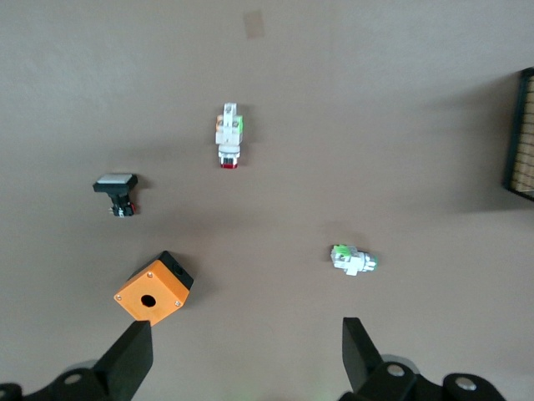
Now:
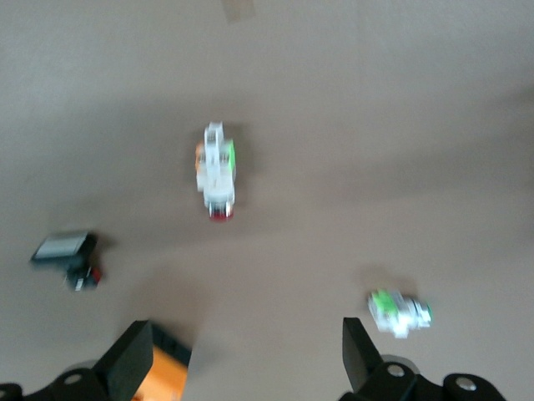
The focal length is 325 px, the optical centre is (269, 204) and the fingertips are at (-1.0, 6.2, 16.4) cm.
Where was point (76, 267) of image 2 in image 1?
[121, 197]
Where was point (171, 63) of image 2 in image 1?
[207, 61]
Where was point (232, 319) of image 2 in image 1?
[228, 255]
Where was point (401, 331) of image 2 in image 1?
[351, 269]
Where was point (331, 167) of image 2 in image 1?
[308, 142]
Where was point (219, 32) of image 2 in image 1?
[241, 44]
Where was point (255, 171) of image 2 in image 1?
[255, 139]
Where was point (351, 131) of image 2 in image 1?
[323, 118]
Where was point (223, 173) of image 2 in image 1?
[234, 133]
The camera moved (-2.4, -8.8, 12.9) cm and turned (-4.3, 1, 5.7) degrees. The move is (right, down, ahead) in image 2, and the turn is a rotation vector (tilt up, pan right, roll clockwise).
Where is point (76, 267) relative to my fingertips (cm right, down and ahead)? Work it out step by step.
In image 1: (121, 197)
Lens distortion: small
Without the rotation = (121, 197) rotated by (4.3, -1, -5.7) degrees = (113, 188)
Parallax in y = 188 - 267 = -79 px
Pixels from centre = 188 - 204 = -16 px
Depth = (focal length × move down - pixels from centre × move ahead) / parallax = (325 × (-8.8) - (-16) × 12.9) / (-79) = (-2860 - (-206.4)) / (-79) = -2653.6 / (-79) = 33.6 cm
Right of the camera ≈ -20.3 cm
Down from the camera ≈ 6.6 cm
Offset = (right, down, depth) - fingertips = (-20.3, 6.6, 33.6) - (-1.0, 6.2, 16.4) = (-19.3, 0.4, 17.2) cm
Would closing now pinch that exact spot? no
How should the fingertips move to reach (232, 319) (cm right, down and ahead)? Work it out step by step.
In image 1: (228, 255)
Lens distortion: small
Without the rotation = (228, 255) rotated by (4.3, -1, -5.7) degrees = (227, 234)
Parallax in y = 234 - 319 = -85 px
Pixels from centre = 234 - 204 = 30 px
Depth = (focal length × move down - pixels from centre × move ahead) / parallax = (325 × (-8.8) - 30 × 12.9) / (-85) = (-2860 - 387) / (-85) = -3247 / (-85) = 38.2 cm
Right of the camera ≈ -4.4 cm
Down from the camera ≈ 13.7 cm
Offset = (right, down, depth) - fingertips = (-4.4, 13.7, 38.2) - (-1.0, 6.2, 16.4) = (-3.4, 7.5, 21.8) cm
Would closing now pinch that exact spot? no
